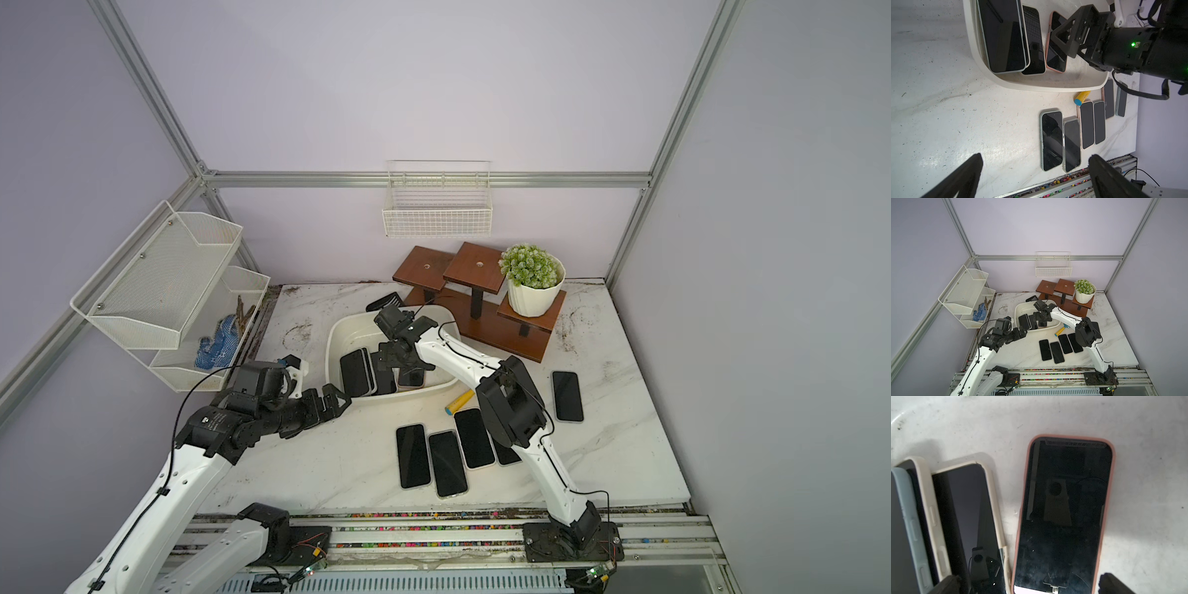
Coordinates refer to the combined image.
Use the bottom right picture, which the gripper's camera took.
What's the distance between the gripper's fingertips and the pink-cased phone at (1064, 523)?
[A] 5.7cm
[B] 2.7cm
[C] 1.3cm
A
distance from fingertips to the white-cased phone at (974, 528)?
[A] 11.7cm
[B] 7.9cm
B
